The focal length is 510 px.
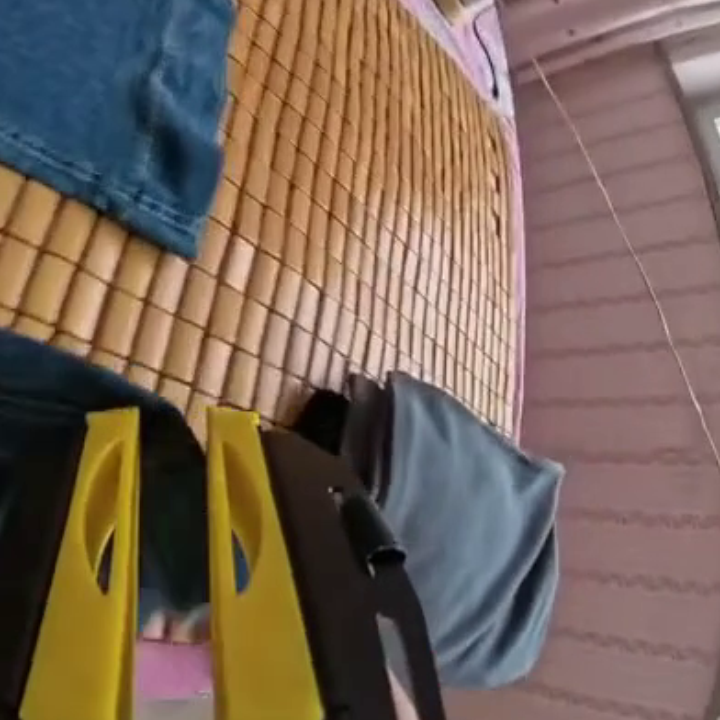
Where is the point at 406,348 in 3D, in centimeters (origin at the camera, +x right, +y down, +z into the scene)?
(4.8, -1.2, 53.8)

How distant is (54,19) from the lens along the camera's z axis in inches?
10.40

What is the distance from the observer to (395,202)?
56.3cm

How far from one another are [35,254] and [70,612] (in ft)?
0.819

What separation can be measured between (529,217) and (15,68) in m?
1.537

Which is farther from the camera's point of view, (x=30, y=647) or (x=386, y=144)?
(x=386, y=144)

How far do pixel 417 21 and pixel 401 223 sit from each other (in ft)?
1.379

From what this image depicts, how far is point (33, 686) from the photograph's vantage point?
48 mm

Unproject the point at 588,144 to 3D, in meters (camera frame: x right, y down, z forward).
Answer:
(0.739, -0.647, 1.512)

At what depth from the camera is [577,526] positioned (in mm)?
1172

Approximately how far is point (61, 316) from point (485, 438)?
354 mm

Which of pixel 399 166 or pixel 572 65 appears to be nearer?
pixel 399 166

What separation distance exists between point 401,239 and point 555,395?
36.45 inches

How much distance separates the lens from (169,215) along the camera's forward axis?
0.310 meters

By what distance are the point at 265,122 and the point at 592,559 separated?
1133 millimetres

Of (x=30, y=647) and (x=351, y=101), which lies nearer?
(x=30, y=647)

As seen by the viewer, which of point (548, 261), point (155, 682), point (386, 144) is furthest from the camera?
point (548, 261)

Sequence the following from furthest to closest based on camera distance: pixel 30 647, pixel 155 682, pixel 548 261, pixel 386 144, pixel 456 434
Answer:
pixel 548 261, pixel 386 144, pixel 456 434, pixel 155 682, pixel 30 647

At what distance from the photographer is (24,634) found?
53 millimetres

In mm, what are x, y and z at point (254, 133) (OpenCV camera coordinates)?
(-77, -188, 403)

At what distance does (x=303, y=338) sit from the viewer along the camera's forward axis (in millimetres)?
408

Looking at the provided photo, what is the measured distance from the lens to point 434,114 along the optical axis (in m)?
0.695

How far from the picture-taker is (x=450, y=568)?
37.4 cm
